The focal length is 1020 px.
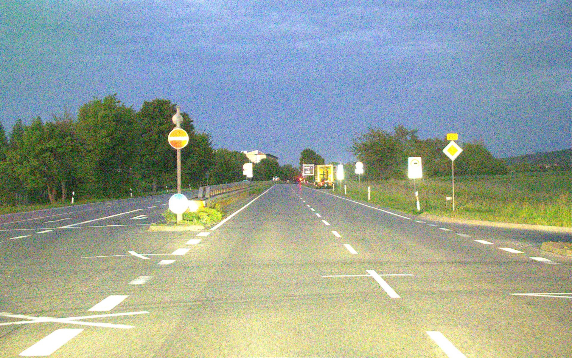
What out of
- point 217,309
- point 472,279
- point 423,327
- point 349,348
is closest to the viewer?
point 349,348

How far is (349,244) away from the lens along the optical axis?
23.8 meters

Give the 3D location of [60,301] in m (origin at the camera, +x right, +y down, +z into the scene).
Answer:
(-2.75, 1.54, 12.57)

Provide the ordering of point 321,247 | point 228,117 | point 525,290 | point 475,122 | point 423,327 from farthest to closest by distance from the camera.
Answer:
point 475,122, point 228,117, point 321,247, point 525,290, point 423,327

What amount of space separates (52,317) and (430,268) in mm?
8233

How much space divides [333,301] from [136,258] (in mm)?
7140

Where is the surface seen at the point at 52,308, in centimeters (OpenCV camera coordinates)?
(-270, 154, 1192)

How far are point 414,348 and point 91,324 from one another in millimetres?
3527

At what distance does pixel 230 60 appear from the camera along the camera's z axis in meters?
30.4

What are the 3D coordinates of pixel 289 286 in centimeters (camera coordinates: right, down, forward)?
(8, 158, 1470)

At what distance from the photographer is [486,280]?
1573 centimetres

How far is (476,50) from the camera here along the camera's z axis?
4086 cm

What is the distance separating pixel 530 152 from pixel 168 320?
31777 millimetres

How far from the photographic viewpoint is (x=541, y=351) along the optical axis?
30.2 ft

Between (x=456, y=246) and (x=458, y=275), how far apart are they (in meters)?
7.45

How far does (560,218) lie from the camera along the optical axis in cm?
3262

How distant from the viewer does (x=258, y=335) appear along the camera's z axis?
401 inches

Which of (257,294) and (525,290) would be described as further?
(525,290)

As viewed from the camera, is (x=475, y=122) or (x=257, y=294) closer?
(x=257, y=294)

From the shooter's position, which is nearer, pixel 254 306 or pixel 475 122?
pixel 254 306

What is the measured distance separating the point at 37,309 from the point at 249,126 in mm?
19146

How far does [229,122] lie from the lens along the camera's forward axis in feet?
101

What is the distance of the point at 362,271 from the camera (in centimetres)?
1707
